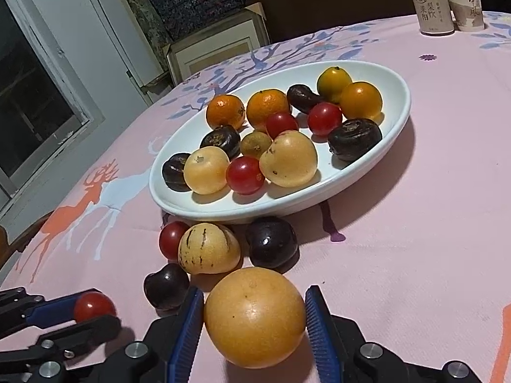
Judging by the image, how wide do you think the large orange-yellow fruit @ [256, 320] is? Around 0.041 metres across.
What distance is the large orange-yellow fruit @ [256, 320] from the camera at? Roughly 0.108 metres.
